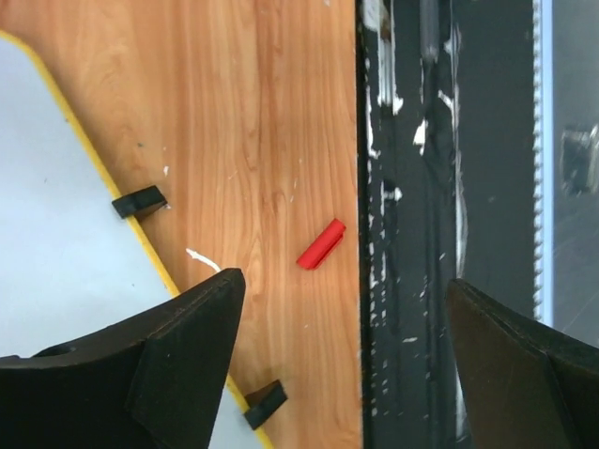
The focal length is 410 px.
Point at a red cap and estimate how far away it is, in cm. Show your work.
Position in the image: (320, 243)
Endpoints: (303, 268), (342, 222)
Size in the image = sqrt((342 - 303)**2 + (268 - 222)**2) = 60 px
Actual size ~ 4.2 cm
Depth = focal length * actual size / size in the image = 410 * 4.2 / 60 = 28.7 cm
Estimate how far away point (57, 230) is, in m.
0.231
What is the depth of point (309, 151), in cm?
28.6
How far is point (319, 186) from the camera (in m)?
0.287
